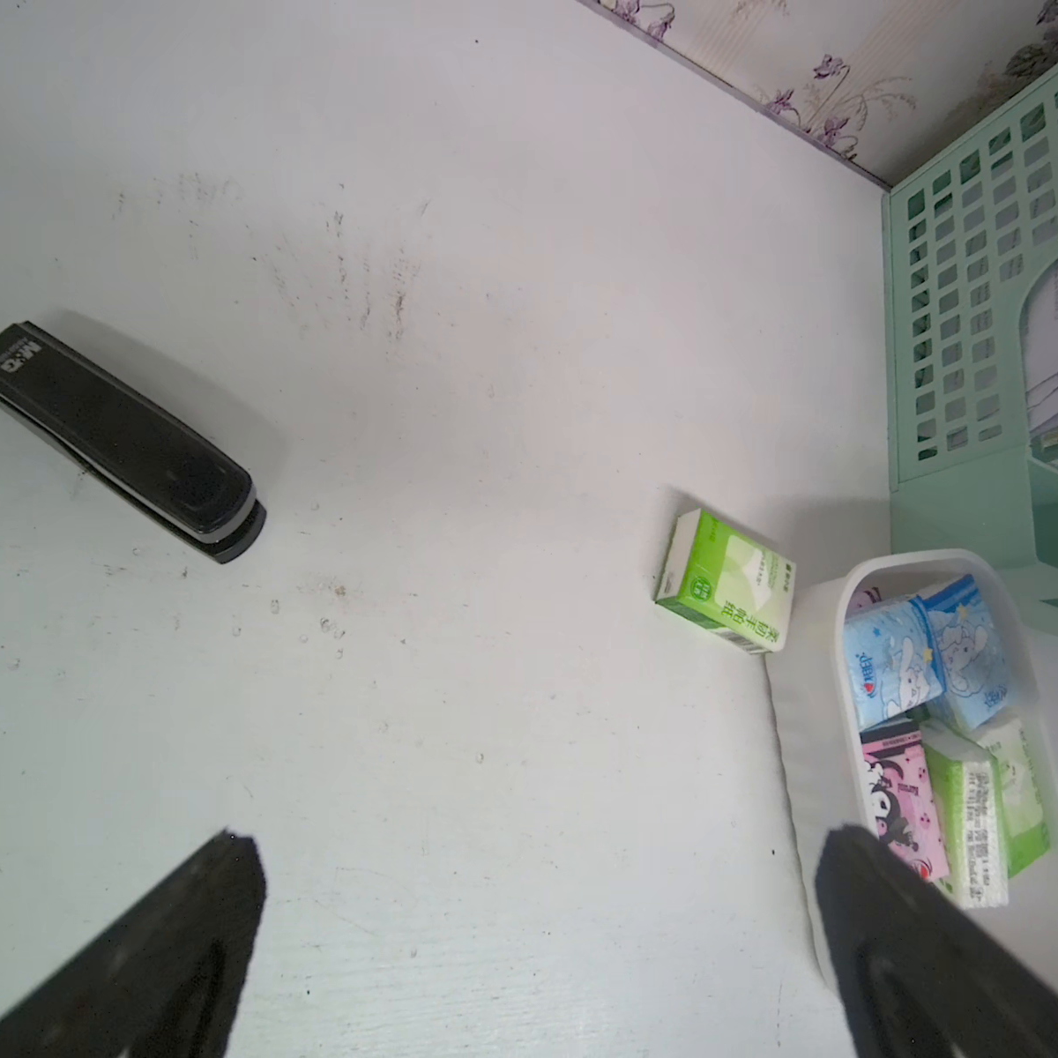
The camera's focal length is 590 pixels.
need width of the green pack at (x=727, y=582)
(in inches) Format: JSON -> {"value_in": 2.1}
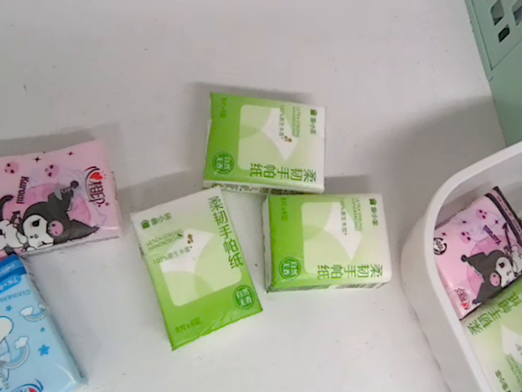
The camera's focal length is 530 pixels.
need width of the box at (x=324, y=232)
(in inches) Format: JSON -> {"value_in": 2.0}
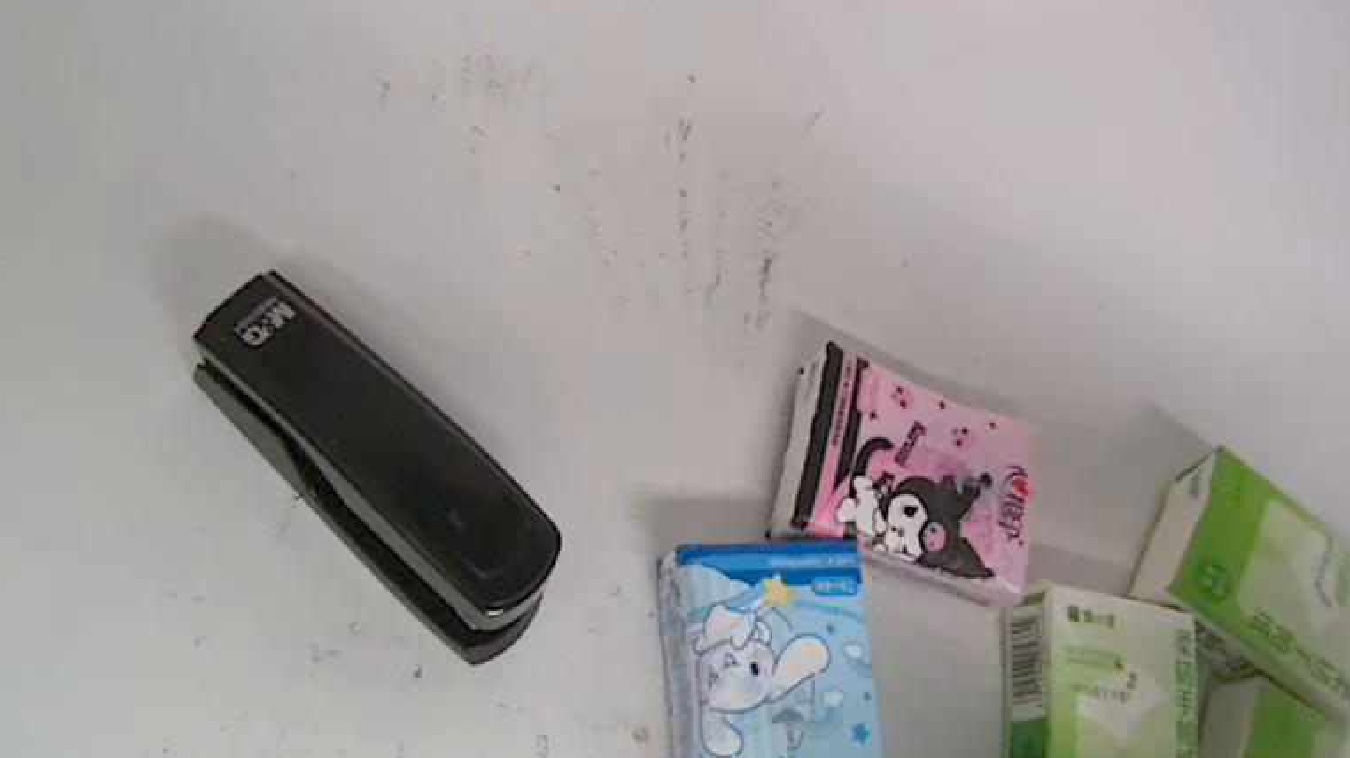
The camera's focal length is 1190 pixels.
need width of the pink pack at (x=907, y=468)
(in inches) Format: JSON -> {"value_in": 2.0}
